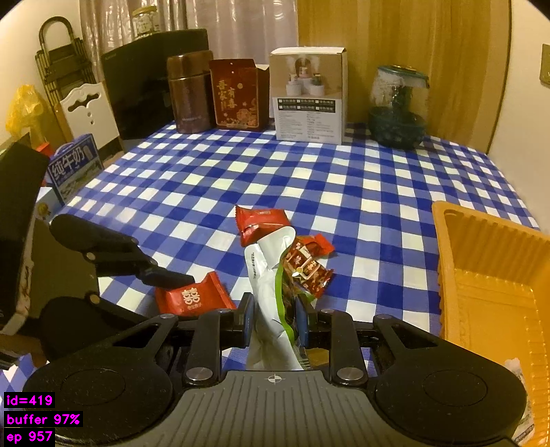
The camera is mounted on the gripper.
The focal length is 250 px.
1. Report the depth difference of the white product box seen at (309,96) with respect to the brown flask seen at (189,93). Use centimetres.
Approx. -7.5 centimetres
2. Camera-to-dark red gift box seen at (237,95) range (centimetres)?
Approx. 47.9 centimetres
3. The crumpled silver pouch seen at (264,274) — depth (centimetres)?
Approx. 14.5 centimetres
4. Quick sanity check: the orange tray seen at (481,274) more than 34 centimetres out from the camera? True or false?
False
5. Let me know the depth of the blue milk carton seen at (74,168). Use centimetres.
Approx. 66.8 centimetres
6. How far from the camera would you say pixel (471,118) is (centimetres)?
Approx. 42.9 centimetres
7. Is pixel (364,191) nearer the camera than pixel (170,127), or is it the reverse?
Pixel (364,191)
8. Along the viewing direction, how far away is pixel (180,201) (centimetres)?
Approx. 35.2 centimetres
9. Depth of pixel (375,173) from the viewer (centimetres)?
Approx. 38.4 centimetres
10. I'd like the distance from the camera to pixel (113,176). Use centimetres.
Approx. 42.9 centimetres
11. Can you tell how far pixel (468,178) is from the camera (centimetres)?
Approx. 37.5 centimetres
